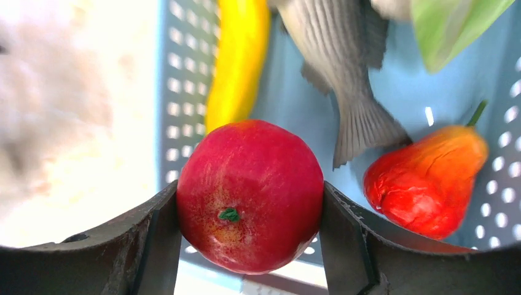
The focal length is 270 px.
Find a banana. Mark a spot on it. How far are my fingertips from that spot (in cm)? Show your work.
Where the fingertips would meet: at (253, 186), depth ≈ 14.9 cm
Banana: at (236, 58), depth ≈ 18.7 cm
Ahead = object depth - fingertip depth = 18.7 - 14.9 = 3.8 cm
Right of the fingertips ≈ -1.3 cm
Down from the fingertips ≈ -8.4 cm
Straight-line distance = √(ahead² + right² + down²) = √(3.8² + (-1.3)² + (-8.4)²) = 9.3 cm
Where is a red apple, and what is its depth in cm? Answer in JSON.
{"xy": [248, 193], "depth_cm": 10.4}
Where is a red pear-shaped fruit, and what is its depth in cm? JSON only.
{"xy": [424, 181], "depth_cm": 14.9}
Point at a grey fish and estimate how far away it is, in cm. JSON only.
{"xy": [344, 74], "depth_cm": 17.6}
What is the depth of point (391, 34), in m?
0.187
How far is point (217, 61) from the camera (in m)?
0.194
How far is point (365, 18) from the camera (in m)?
0.172
